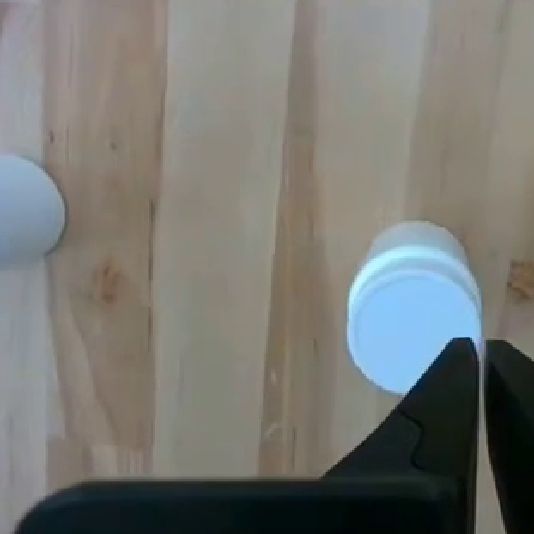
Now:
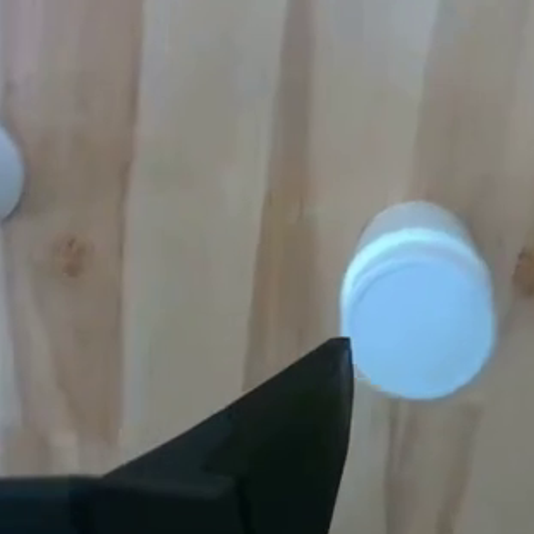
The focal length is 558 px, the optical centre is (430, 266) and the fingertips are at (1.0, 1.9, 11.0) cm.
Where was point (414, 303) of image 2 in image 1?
[409, 311]
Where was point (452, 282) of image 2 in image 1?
[442, 292]
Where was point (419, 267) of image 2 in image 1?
[413, 279]
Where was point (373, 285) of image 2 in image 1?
[372, 297]
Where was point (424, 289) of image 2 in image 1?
[418, 298]
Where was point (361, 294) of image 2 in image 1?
[362, 305]
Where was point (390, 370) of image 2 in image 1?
[388, 370]
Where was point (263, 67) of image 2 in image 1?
[273, 108]
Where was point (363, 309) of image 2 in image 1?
[364, 319]
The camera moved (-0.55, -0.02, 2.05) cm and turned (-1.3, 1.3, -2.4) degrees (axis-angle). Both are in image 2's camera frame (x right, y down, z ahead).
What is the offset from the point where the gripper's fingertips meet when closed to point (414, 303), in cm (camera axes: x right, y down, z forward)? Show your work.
Match in image 1: (409, 311)
Lens distortion: small
Corrected for the turn = (409, 311) rotated by (1.3, -1.3, 2.4) degrees = (395, 297)
Disparity in x = 395 - 414 = -19 px
Pixels from centre = 395 - 430 = -35 px
Depth = (focal length * move right - pixels from centre * move ahead) / disparity = (558 * (-0.55) - (-35) * 2.05) / (-19) = (-306.9 - (-71.75)) / (-19) = -235.15 / (-19) = 12.4 cm
Right of the camera = (x - centre x) * depth / focal length = (414 - 430) * 12.4 / 558 = -0.4 cm
Down from the camera = (y - centre y) * depth / focal length = (303 - 266) * 12.4 / 558 = 0.8 cm
Offset = (right, down, depth) - fingertips = (-0.4, 0.8, 12.4) - (1.0, 1.9, 11.0) = (-1.4, -1.1, 1.4) cm
Between the fingers? no
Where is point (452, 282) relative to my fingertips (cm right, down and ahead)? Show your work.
Match in image 1: (442, 292)
Lens distortion: small
Corrected for the turn = (442, 292) rotated by (1.3, -1.3, 2.4) degrees = (429, 280)
Disparity in x = 429 - 452 = -23 px
Pixels from centre = 429 - 430 = -1 px
Depth = (focal length * move right - pixels from centre * move ahead) / disparity = (558 * (-0.55) - (-1) * 2.05) / (-23) = (-306.9 - (-2.05)) / (-23) = -304.85 / (-23) = 13.3 cm
Right of the camera = (x - centre x) * depth / focal length = (452 - 430) * 13.3 / 558 = 0.5 cm
Down from the camera = (y - centre y) * depth / focal length = (282 - 266) * 13.3 / 558 = 0.4 cm
Offset = (right, down, depth) - fingertips = (0.5, 0.4, 13.3) - (1.0, 1.9, 11.0) = (-0.5, -1.5, 2.3) cm
Between the fingers? no
